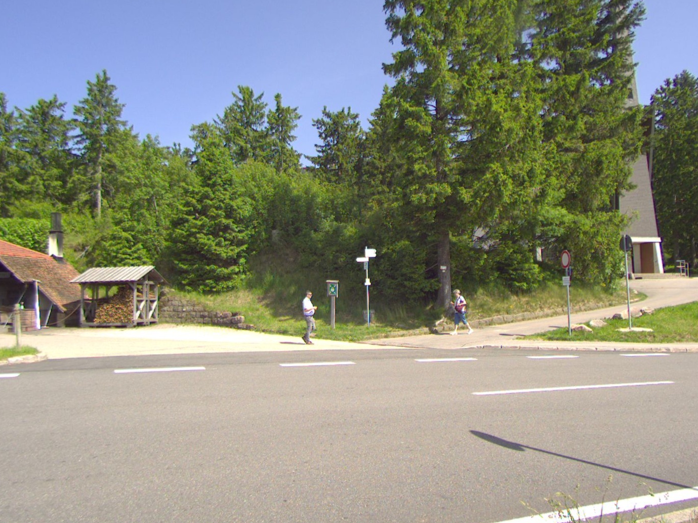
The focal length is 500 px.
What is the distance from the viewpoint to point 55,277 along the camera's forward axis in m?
25.7

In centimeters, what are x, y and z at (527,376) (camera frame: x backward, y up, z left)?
(-837, -183, -294)

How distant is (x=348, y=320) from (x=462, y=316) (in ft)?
15.2

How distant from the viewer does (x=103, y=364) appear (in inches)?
339

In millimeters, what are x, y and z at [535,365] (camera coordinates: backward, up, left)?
(-9676, -1927, -3544)

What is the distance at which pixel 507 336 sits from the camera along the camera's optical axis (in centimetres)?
1698

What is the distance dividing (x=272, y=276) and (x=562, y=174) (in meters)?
15.2

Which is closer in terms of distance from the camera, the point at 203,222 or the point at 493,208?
the point at 493,208

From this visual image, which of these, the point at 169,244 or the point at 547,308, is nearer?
the point at 547,308

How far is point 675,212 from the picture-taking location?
55.4 m

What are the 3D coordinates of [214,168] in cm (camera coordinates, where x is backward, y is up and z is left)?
(-2725, 493, 745)

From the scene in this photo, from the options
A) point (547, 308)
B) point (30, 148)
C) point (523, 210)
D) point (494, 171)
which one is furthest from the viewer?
point (30, 148)

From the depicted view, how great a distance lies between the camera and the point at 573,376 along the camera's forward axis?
849 cm

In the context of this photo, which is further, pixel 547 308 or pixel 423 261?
pixel 423 261

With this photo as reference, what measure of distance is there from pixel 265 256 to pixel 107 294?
8.75 meters

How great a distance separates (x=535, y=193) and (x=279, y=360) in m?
13.3

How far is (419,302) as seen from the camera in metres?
22.1

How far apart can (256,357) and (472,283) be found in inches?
609

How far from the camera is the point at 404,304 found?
72.7 feet

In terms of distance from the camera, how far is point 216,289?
85.3 feet

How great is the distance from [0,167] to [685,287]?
2637 inches

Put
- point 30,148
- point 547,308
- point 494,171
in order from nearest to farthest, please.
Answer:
point 494,171
point 547,308
point 30,148

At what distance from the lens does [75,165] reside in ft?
190
